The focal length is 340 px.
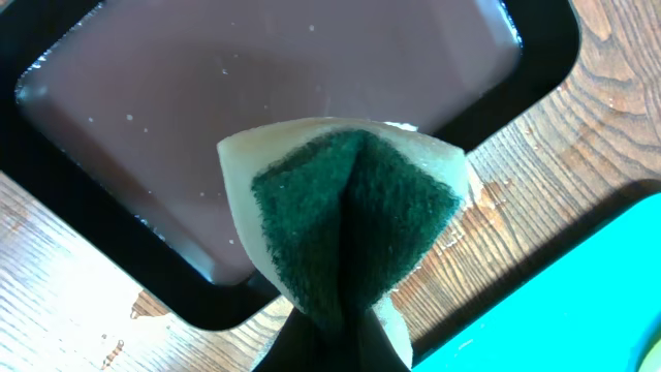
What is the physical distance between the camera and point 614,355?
11.97 inches

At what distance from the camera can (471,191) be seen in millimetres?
238

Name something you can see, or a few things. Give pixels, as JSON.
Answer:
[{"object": "green-and-cream sponge", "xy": [351, 208]}]

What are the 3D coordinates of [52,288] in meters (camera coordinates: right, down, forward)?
(-0.188, 0.068, 0.223)

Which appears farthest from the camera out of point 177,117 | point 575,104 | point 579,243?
point 579,243

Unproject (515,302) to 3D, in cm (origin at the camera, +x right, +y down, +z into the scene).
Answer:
(14.8, 9.2, 26.7)

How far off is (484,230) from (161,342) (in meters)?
0.254

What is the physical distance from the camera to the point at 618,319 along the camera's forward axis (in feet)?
0.952

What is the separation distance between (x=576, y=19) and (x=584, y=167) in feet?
0.397

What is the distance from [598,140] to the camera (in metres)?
0.238

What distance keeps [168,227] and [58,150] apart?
7.5 centimetres

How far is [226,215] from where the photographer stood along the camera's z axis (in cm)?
21.7

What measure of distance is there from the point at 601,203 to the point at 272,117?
25.4cm

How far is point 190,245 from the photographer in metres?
0.220

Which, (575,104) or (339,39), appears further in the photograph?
(575,104)

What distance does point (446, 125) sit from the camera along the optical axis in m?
0.215

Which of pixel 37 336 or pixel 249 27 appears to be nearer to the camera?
pixel 249 27

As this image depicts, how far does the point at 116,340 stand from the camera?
0.791 ft
